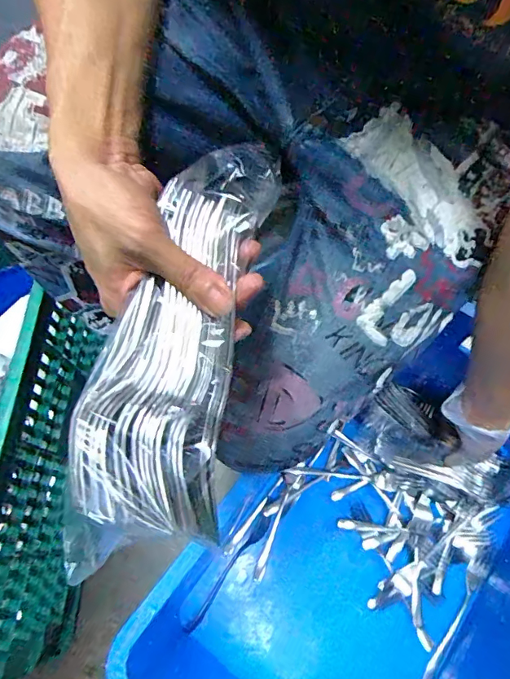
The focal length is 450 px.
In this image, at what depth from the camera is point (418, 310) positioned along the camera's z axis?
0.366m

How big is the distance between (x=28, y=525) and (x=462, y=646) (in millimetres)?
553

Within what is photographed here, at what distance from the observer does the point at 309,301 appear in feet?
1.201

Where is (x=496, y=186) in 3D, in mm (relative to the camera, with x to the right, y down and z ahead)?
(187, -119, 350)

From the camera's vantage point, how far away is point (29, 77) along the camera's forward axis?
31.1 centimetres

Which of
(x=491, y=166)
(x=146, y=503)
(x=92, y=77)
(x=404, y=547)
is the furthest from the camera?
(x=404, y=547)

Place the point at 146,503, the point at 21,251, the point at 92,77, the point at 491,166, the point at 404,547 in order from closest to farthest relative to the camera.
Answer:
the point at 146,503
the point at 92,77
the point at 491,166
the point at 21,251
the point at 404,547

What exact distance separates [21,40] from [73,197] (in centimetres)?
16.2

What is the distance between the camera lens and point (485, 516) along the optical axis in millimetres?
637

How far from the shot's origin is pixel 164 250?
259mm

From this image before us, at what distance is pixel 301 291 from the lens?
372 millimetres

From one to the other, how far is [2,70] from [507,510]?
0.750 m

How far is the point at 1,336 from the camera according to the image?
2.221ft

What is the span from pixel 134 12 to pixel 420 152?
225 mm

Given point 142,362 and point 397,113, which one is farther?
point 397,113

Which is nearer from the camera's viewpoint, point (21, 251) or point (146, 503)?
point (146, 503)

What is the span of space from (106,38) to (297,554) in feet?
2.076

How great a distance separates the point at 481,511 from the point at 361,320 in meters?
0.444

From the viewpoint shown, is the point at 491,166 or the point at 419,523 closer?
the point at 491,166

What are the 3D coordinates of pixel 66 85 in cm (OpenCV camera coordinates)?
(-11.4, -15.4, 27.4)

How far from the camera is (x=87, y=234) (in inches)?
10.41

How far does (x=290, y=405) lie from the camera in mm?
362

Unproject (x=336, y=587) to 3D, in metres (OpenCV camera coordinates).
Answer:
(0.114, 0.344, 0.627)
